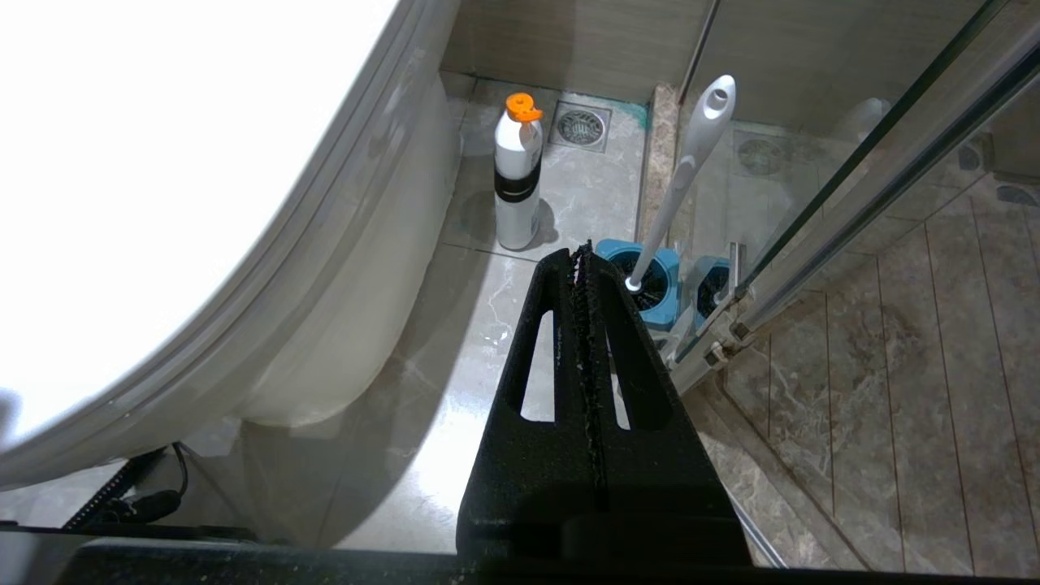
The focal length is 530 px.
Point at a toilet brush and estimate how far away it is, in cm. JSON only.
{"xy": [687, 175], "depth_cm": 42.1}
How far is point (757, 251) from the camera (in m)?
0.39
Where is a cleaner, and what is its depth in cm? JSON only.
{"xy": [517, 179], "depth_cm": 63.5}
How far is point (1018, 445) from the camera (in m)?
0.66
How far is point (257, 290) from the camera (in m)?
0.33
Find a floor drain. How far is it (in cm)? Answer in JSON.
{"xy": [580, 127], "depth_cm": 88.4}
